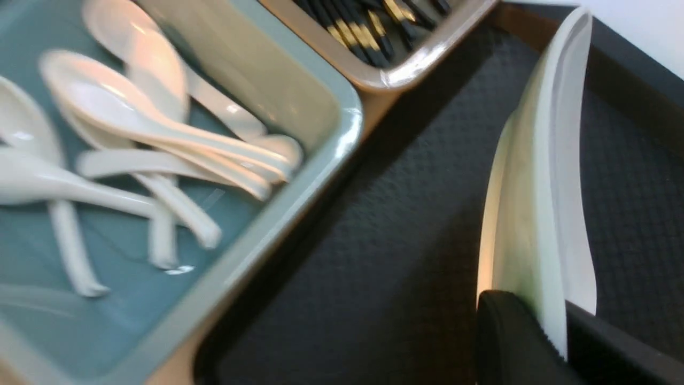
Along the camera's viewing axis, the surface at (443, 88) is 378 mm out.
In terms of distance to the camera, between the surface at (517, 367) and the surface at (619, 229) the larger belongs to the surface at (619, 229).
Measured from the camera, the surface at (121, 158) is 314 mm away.
